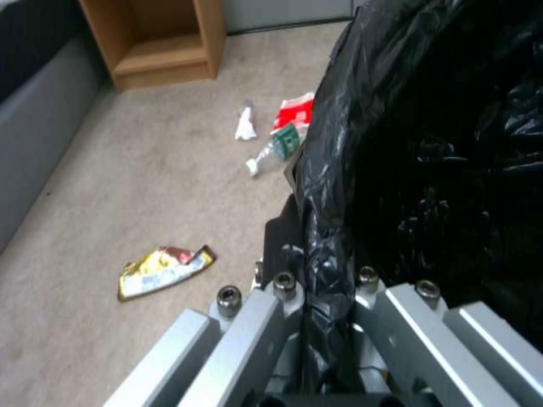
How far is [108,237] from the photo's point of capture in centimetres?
68.8

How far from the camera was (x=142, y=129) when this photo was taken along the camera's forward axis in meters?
0.94

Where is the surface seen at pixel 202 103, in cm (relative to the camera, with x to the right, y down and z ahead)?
(-23.7, -27.8, 97.8)

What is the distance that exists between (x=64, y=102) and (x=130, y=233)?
0.50 m

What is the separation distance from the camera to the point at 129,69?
105.5cm

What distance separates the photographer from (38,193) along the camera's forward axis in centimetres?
80.4

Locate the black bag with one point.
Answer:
(430, 169)

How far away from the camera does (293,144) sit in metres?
0.73

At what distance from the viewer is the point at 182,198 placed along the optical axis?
0.73 metres

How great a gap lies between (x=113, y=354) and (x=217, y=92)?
716 millimetres

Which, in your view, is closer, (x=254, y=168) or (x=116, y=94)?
(x=254, y=168)

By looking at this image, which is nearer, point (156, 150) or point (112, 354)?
point (112, 354)

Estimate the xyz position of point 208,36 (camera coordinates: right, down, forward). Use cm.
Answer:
(-22.1, -46.7, 100.0)

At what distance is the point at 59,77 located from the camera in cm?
88.3

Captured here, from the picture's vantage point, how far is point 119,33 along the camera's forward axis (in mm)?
1079

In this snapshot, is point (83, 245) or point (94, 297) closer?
point (94, 297)

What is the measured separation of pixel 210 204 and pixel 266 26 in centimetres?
80.9

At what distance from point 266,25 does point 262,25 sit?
0.058 ft
